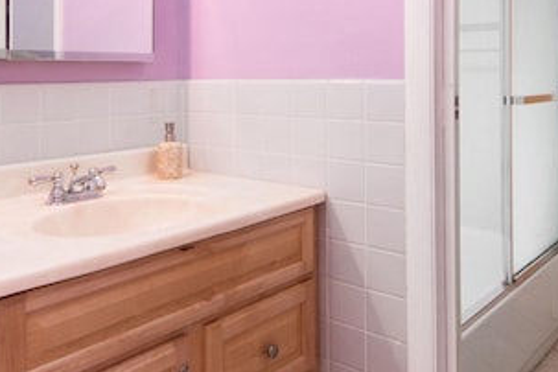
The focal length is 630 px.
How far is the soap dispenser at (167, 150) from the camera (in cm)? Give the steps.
Opposite edges: (169, 121), (168, 180)
Physical size: about 17.1 cm
Apparent size = sqrt((169 - 168)^2 + (180 - 121)^2) = 59 px
Distance = focal length * physical size / apparent size = 630 * 17.1 / 59 = 182.6 cm
